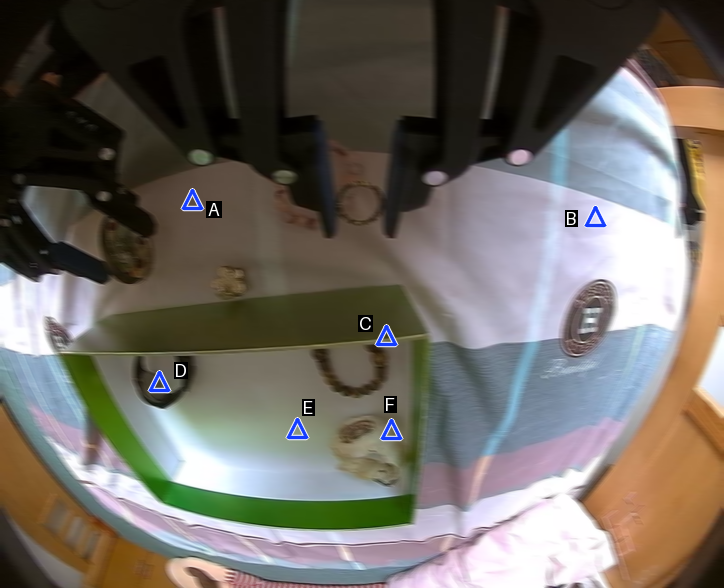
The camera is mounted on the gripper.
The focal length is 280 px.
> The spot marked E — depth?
9.0 inches
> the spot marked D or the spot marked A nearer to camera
the spot marked A
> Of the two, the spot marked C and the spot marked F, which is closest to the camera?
the spot marked C
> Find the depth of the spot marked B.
6.6 inches
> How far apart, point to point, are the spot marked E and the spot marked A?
8.1 inches
